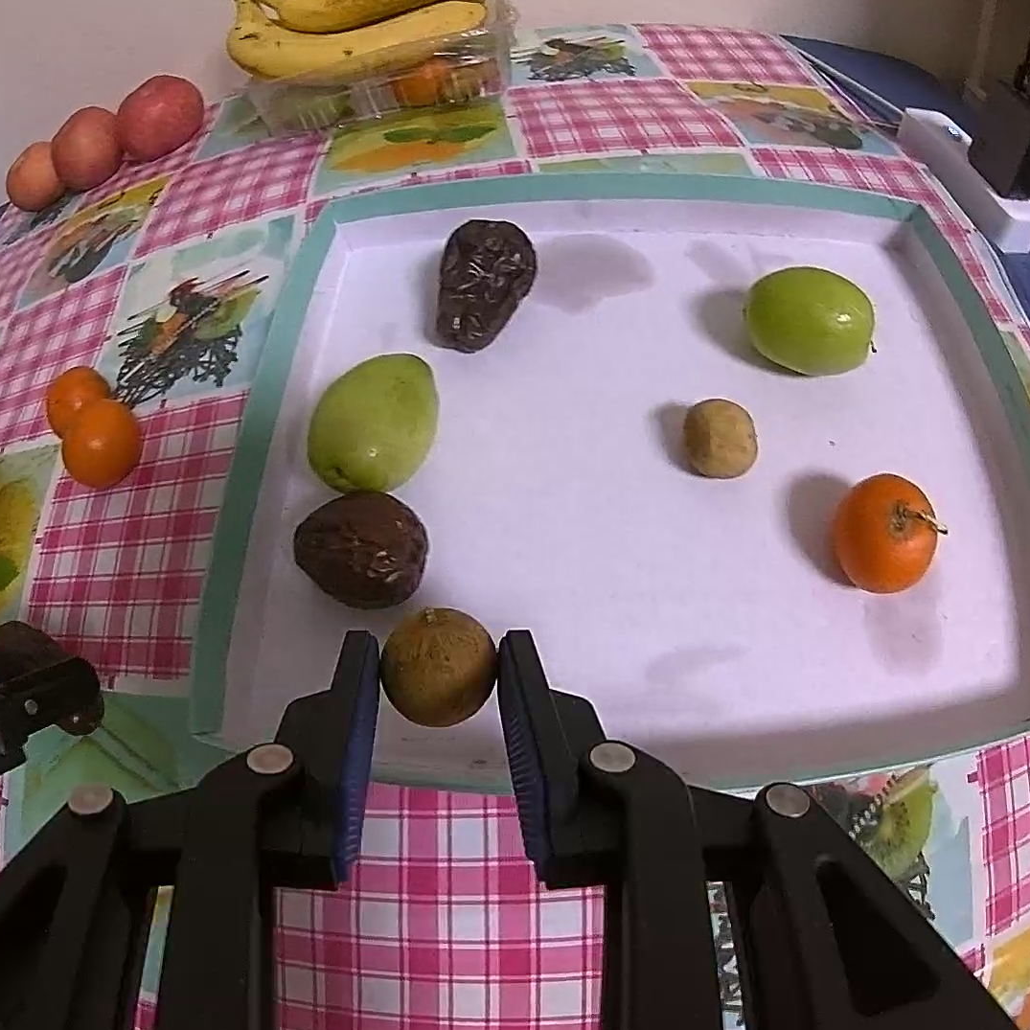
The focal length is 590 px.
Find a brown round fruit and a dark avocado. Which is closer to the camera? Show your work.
Brown round fruit: at (440, 666), depth: about 11.2 cm
Dark avocado: at (18, 642), depth: about 17.4 cm
Compare the depths: 11.2 < 17.4
Answer: brown round fruit
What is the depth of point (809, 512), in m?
0.164
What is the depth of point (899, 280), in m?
0.194
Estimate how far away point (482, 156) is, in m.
0.276
